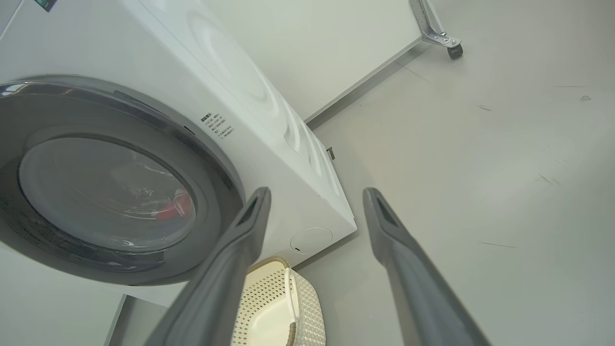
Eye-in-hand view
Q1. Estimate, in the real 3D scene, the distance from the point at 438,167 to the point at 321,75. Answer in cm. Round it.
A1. ~58 centimeters

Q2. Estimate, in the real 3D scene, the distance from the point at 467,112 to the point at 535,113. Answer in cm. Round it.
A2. ~15 centimeters

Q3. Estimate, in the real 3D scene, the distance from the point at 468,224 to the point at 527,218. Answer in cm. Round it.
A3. ~10 centimeters

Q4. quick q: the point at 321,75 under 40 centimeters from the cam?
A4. no

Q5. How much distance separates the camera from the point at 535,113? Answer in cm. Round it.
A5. ~54 centimeters

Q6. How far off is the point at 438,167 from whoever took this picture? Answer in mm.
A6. ~611 millimeters

